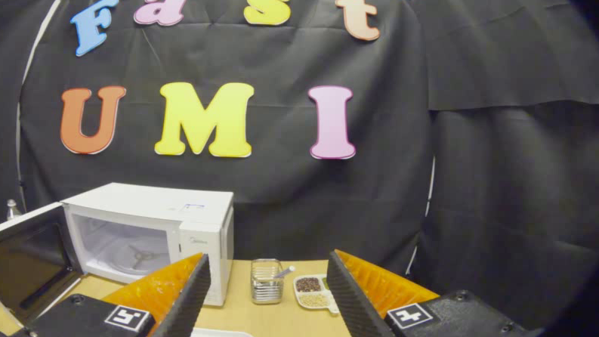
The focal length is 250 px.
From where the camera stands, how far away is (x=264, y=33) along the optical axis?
775mm

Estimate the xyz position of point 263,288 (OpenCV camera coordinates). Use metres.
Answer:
(-0.075, 0.328, 0.513)

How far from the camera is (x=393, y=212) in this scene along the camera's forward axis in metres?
0.915

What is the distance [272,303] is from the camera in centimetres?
50.0

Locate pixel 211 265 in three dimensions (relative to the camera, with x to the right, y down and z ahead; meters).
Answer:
(-0.161, 0.214, 0.405)

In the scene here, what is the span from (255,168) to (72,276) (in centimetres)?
69.0

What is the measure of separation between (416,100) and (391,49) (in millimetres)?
260

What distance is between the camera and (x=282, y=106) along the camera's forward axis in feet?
2.671

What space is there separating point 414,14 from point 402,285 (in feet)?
4.264

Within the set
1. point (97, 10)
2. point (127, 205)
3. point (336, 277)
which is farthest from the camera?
point (97, 10)

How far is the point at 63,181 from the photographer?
23.75 inches

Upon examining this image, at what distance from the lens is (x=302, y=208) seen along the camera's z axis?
2.768ft

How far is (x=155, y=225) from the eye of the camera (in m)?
0.404

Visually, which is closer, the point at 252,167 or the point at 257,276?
the point at 257,276

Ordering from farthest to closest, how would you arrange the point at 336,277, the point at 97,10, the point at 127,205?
the point at 97,10 → the point at 127,205 → the point at 336,277

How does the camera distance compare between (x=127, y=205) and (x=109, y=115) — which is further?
(x=109, y=115)

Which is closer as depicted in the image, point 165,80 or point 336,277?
point 336,277

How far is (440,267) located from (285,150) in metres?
0.813

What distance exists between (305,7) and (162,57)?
621 mm

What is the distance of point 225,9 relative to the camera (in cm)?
72.1

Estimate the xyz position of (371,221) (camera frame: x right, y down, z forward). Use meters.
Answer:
(0.288, 0.235, 0.905)

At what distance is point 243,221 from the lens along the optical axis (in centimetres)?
79.8

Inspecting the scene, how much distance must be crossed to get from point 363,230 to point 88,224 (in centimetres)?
92.1
